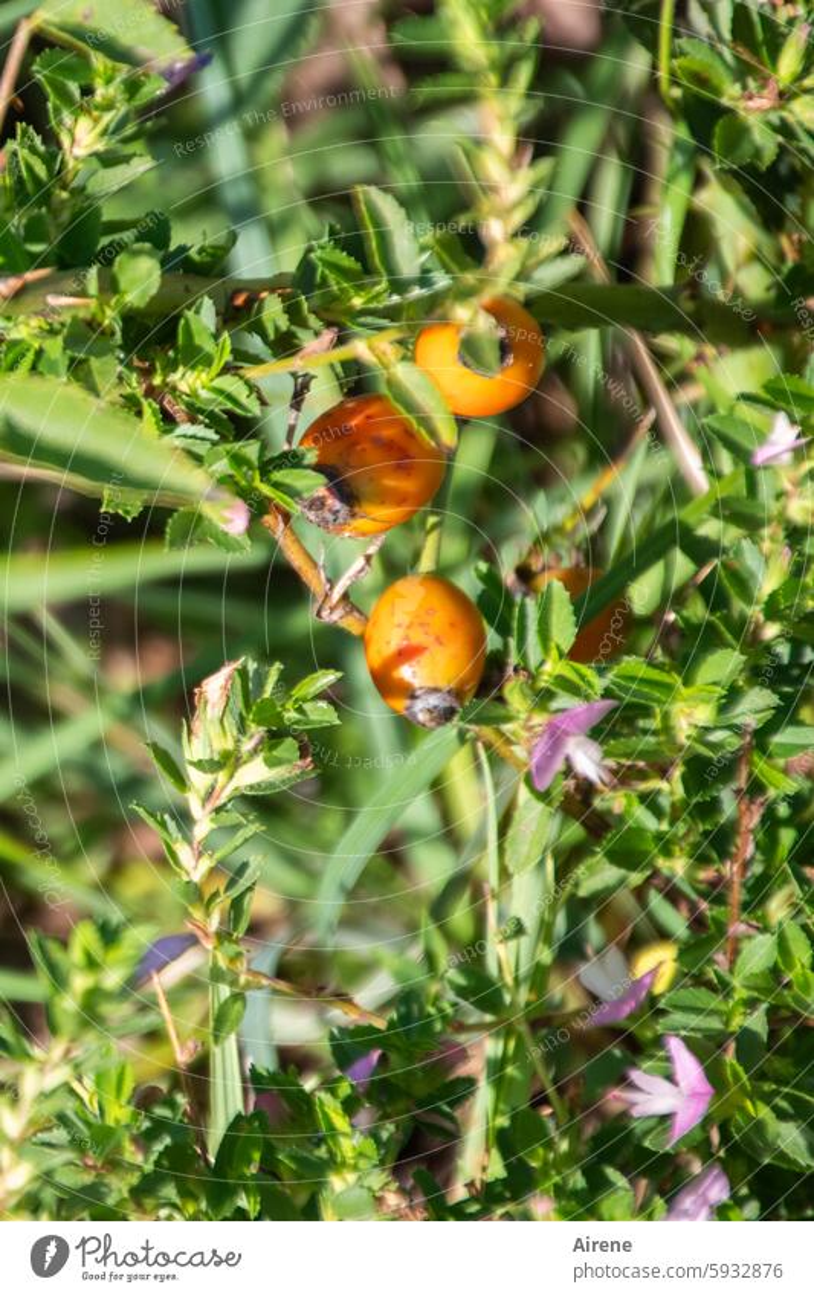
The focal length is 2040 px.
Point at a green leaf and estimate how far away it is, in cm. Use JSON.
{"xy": [381, 820], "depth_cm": 23.5}
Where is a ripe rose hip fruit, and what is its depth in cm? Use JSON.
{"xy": [425, 649], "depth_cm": 21.1}
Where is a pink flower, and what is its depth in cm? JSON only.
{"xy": [672, 1092], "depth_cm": 21.1}
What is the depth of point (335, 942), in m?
0.24
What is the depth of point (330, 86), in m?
0.25
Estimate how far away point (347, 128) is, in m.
0.25
